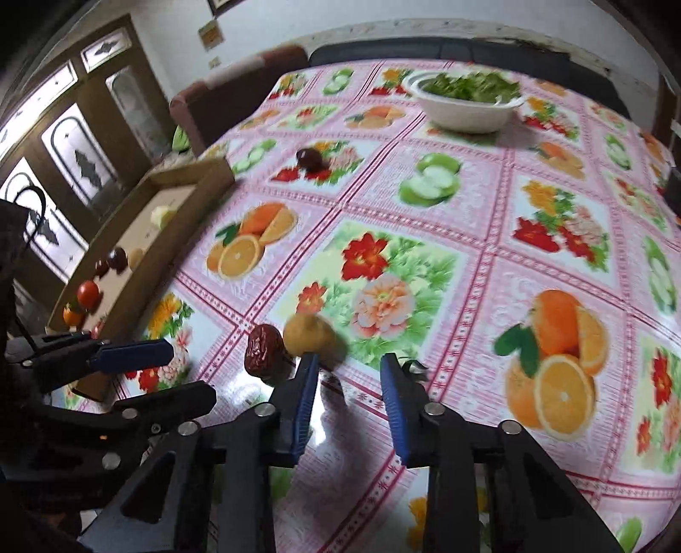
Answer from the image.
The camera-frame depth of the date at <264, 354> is 12.9 cm.
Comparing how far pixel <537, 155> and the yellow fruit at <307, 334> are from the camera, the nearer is the yellow fruit at <307, 334>.
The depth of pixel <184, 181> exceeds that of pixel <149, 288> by 10.4 cm.
